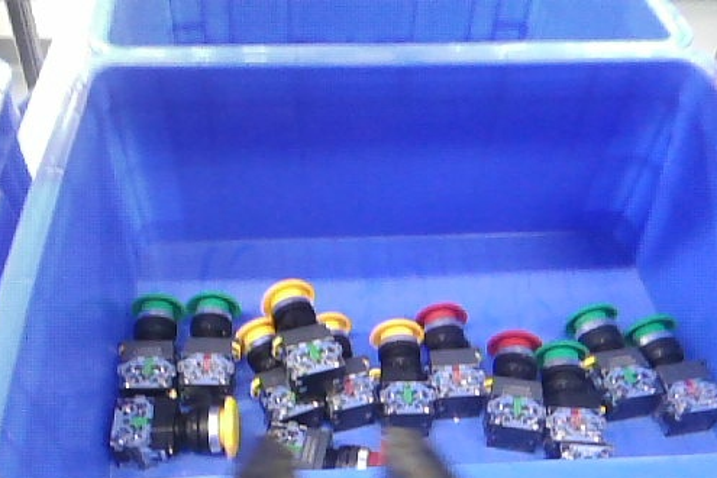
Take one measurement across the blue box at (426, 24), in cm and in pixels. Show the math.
True span ≈ 42.2 cm
Endpoints: (93, 24), (685, 24)
Span in the image = 685 - 93 = 592 px
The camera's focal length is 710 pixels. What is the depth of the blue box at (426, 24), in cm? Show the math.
Distance = focal length * true span / span in the image = 710 * 42.2 / 592 = 50.6 cm
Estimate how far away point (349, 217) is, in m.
0.570
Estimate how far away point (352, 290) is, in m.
0.552
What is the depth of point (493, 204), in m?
0.571
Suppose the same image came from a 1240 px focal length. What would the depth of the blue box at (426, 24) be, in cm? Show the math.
Distance = focal length * true span / span in the image = 1240 * 42.2 / 592 = 88.4 cm
